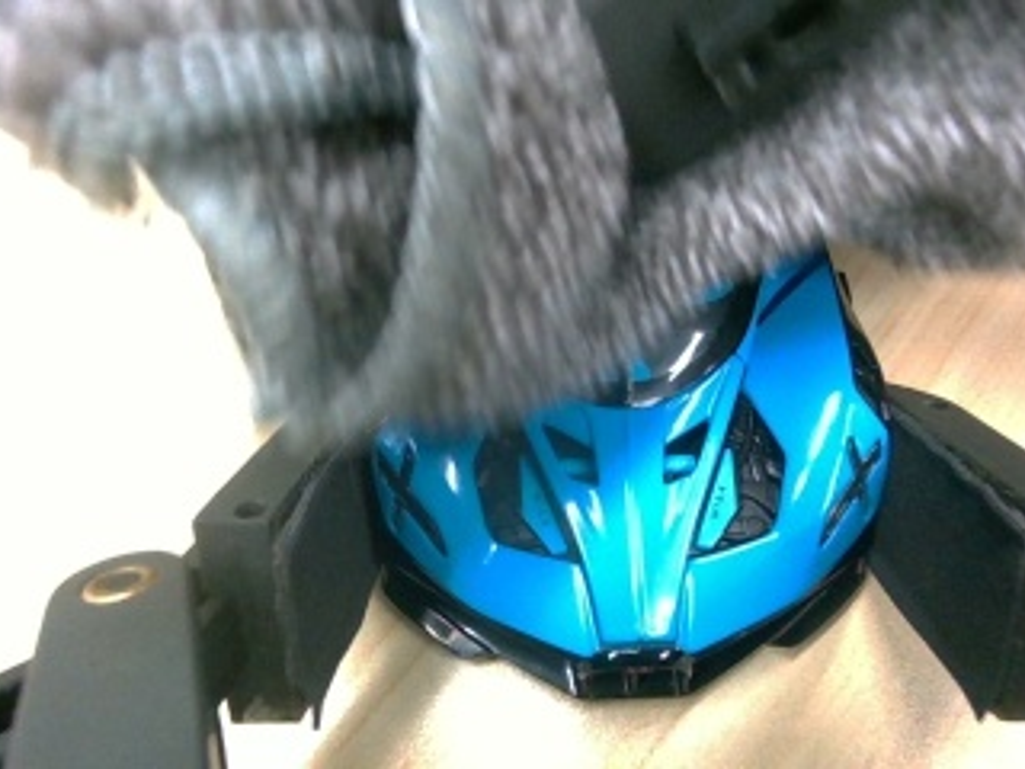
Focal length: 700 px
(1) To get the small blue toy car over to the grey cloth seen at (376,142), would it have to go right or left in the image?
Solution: Left.
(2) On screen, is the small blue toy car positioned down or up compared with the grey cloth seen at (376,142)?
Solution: Down.
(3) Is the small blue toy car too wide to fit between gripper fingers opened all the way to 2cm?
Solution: Yes.
